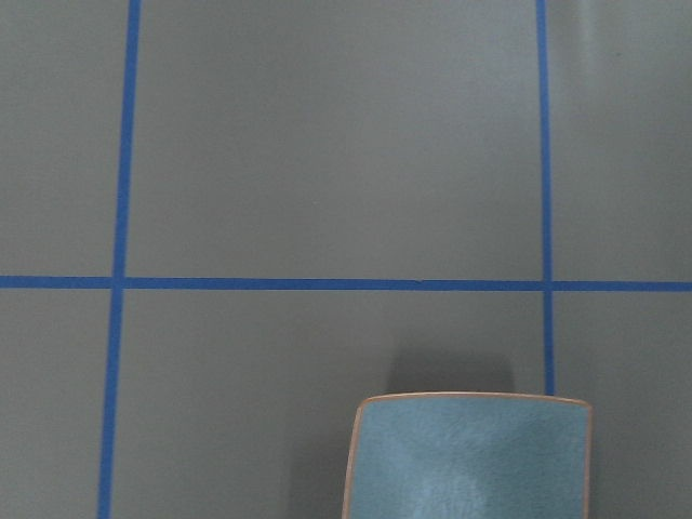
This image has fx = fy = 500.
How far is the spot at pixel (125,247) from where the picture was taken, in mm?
Roughly 435mm.
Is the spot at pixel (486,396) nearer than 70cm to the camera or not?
Yes
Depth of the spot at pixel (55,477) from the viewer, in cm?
The depth is 41.0cm.
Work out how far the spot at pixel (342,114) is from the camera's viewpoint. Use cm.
Approximately 48.0cm.
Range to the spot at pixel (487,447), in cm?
I'd say 42.9cm.
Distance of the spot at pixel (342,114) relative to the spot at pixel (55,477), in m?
I get 0.402m.
